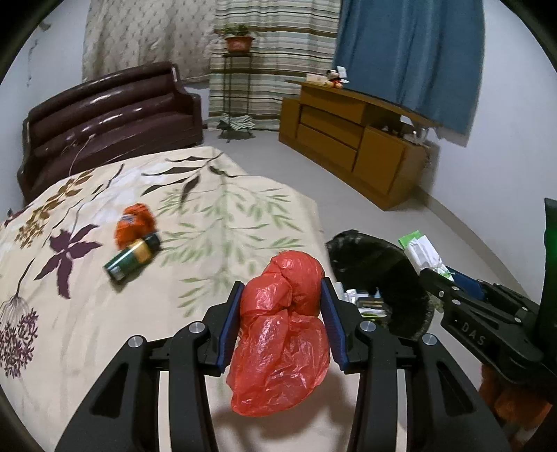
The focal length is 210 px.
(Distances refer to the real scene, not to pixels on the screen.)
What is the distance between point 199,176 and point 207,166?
0.06 m

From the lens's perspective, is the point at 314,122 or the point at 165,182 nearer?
the point at 165,182

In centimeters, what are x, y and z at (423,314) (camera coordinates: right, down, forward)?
(23.9, 13.6, 28.6)

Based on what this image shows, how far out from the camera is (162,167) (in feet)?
1.18

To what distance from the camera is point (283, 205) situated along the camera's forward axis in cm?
27.2

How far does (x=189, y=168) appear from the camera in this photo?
1.180 ft

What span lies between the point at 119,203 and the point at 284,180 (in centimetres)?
133.4

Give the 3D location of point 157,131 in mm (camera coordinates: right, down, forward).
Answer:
(-1082, -888, 1477)

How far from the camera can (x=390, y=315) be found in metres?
0.37

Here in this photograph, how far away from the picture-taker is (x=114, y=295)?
0.504 feet

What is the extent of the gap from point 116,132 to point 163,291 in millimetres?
2061

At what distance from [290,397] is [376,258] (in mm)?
383

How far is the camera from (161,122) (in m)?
1.51

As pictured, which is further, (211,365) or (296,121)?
(296,121)

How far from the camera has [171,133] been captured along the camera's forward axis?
1598mm

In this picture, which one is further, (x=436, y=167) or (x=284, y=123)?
(x=284, y=123)

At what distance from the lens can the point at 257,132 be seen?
228.3 centimetres

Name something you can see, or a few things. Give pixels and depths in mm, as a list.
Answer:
- bed [216, 223]: 239 mm
- crumpled red plastic bag [282, 334]: 88 mm
